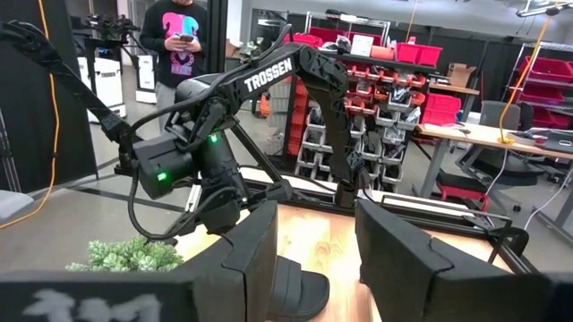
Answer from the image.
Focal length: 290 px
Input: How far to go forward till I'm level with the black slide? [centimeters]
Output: Counting only the direction the gripper points, the black slide is ahead of the jaw tips by 25.6 centimeters.
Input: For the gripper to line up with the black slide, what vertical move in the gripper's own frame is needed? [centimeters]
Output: The end-effector-frame vertical offset from the gripper line to the black slide comes out to 28.4 centimeters down.
